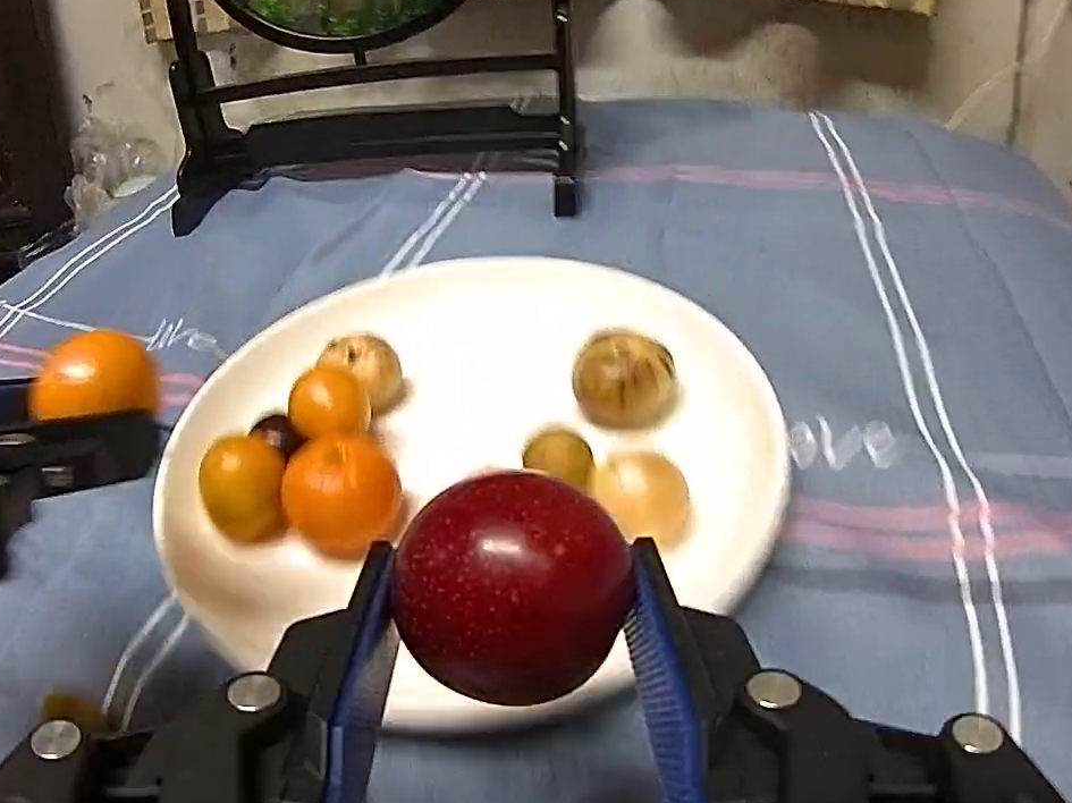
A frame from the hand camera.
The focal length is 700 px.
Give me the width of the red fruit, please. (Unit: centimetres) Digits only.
3.7
